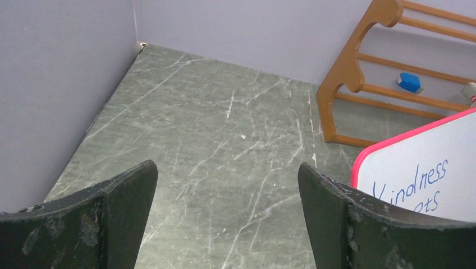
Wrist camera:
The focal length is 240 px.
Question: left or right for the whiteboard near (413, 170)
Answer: right

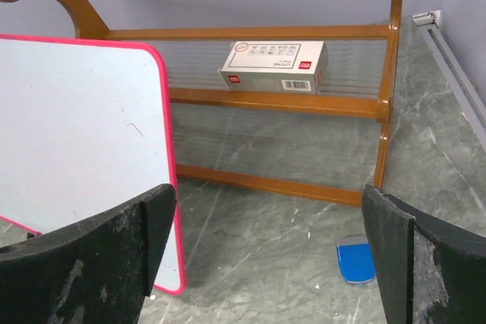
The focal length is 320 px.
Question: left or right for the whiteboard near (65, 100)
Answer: left

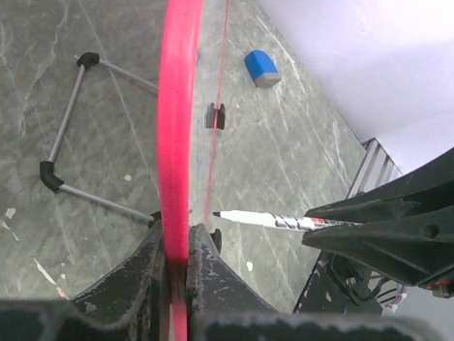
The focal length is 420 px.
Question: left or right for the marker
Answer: right

